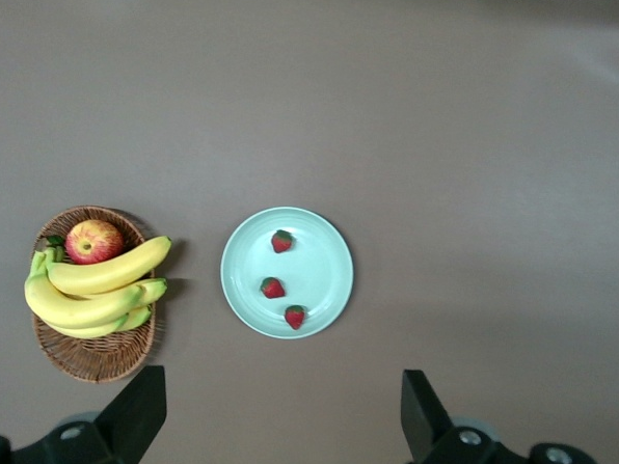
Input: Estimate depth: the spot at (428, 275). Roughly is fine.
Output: Approx. 60cm.
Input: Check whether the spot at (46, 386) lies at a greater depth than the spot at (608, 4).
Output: Yes.
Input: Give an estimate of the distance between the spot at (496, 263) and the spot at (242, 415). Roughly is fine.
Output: Approx. 46cm.
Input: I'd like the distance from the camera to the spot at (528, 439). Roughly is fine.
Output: Approx. 60cm.
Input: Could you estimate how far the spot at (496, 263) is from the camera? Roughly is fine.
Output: Approx. 59cm.
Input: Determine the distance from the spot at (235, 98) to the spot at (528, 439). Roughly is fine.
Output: Approx. 68cm.
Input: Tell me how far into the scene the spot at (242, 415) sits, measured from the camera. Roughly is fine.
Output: Approx. 64cm.
